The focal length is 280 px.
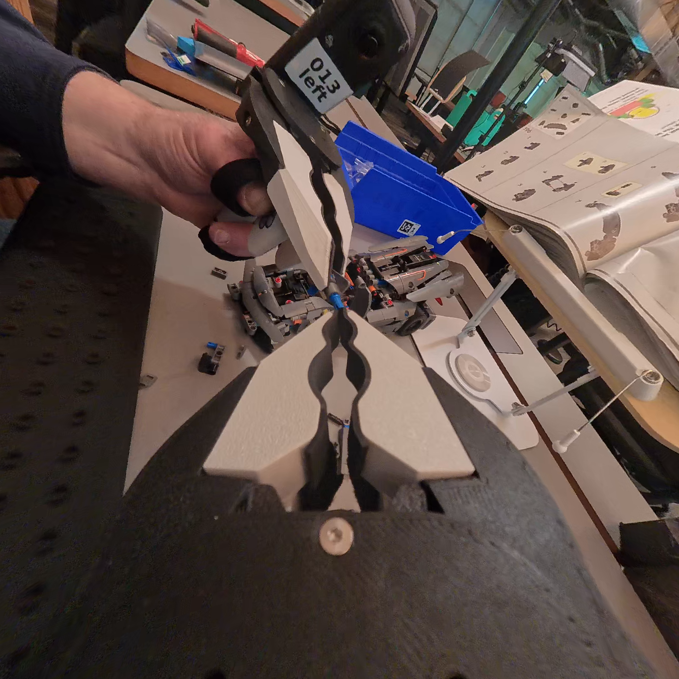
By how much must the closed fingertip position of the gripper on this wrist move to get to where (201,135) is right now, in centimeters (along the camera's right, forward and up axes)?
(-8.7, 2.6, 11.2)

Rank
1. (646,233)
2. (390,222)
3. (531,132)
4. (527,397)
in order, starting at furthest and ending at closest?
(390,222), (527,397), (531,132), (646,233)

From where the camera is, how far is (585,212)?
0.949 feet

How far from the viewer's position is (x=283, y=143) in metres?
0.160

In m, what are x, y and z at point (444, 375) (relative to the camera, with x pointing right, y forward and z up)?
(0.147, 0.399, -0.050)

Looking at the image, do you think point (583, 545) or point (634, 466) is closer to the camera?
point (583, 545)

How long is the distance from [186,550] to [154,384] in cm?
21.8

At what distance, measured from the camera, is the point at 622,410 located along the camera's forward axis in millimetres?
998

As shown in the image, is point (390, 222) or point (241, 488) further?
point (390, 222)

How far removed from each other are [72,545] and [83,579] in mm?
18

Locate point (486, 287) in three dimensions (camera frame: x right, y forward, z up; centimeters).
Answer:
(34.6, 66.9, 12.2)

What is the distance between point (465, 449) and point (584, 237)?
32.4 cm

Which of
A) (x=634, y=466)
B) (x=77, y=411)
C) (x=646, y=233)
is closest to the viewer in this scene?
(x=77, y=411)

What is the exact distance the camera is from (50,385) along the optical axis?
0.593 ft

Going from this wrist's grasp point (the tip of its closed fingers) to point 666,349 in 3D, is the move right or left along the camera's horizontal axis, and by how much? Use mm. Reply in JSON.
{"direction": "right", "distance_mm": 265}

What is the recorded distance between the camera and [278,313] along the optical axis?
0.279m

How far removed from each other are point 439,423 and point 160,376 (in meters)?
0.235

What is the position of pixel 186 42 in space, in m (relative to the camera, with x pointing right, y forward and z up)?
(-0.290, 0.539, 0.562)

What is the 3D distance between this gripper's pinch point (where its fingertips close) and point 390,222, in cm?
47.5

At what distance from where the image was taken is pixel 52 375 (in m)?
0.185

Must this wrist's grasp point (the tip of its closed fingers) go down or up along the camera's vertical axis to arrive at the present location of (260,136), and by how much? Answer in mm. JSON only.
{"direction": "up", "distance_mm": 92}

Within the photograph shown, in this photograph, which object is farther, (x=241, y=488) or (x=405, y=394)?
(x=405, y=394)

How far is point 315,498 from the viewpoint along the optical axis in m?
0.228

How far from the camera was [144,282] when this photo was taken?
0.260 meters

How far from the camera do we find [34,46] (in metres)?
0.187

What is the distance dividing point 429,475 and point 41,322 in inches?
10.60

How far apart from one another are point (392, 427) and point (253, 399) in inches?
1.55
